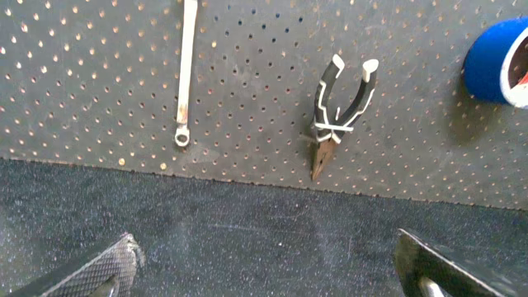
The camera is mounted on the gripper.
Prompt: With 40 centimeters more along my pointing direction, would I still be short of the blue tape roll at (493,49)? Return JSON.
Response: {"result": false}

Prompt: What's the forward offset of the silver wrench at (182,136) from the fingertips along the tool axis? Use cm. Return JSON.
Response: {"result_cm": 24.0}

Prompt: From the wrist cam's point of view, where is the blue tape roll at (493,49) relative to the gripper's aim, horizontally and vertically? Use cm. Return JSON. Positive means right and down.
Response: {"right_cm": 23.9, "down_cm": -4.3}

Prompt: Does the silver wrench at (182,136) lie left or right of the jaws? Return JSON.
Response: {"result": "left"}

